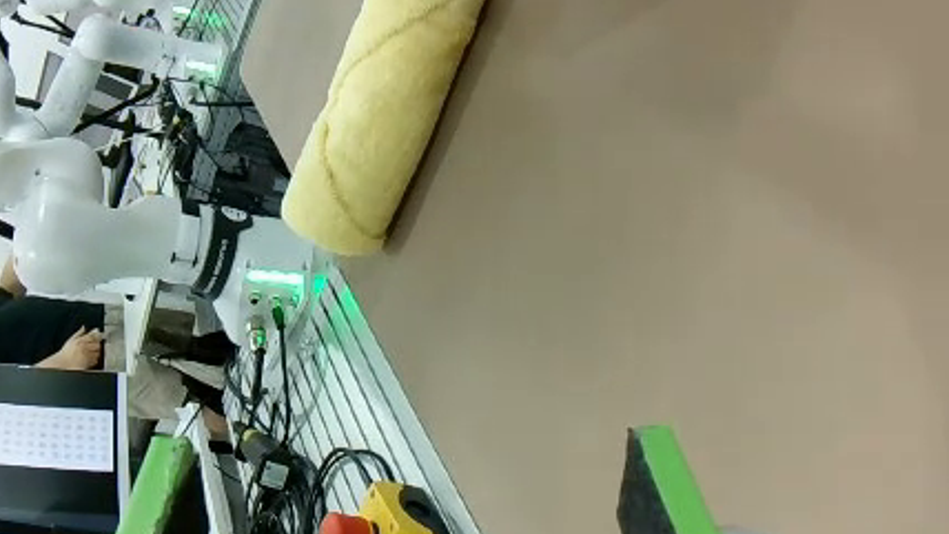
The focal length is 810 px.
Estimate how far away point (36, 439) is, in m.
1.24
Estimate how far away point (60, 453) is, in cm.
124.5
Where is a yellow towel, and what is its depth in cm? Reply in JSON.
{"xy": [413, 27], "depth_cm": 50.3}
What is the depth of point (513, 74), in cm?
48.5
